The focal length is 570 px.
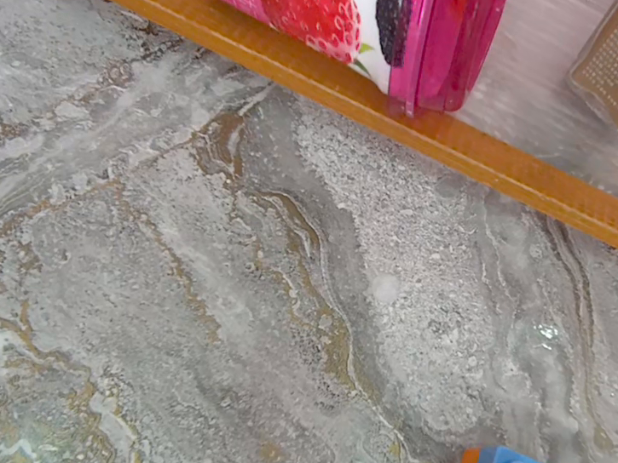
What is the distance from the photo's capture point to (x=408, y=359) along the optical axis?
227 millimetres

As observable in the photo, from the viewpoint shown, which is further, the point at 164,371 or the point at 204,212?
the point at 204,212

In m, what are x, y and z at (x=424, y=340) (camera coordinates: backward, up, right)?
(-0.231, -0.042, 0.048)

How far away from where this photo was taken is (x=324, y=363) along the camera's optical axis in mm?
225

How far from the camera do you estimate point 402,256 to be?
243 mm

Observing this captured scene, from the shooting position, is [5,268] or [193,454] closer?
[193,454]

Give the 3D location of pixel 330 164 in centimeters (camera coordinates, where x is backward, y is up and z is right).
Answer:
(-25.7, 2.7, 1.1)

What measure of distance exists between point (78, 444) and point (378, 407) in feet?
0.344

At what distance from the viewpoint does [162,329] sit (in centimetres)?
22.8

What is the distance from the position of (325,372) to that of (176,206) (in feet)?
0.283

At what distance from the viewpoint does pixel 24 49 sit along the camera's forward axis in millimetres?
266

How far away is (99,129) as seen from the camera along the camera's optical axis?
0.256 meters

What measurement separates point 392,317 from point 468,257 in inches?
1.73

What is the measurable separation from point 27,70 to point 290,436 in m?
0.174

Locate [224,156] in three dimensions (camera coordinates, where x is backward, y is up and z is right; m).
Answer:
(-0.255, 0.029, -0.033)

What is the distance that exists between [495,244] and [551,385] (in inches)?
2.46

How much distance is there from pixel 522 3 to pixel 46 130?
0.745 ft

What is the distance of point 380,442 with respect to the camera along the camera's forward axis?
215 mm

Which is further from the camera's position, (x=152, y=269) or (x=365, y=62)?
(x=152, y=269)

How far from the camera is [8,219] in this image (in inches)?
9.45

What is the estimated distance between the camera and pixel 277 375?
22.3cm
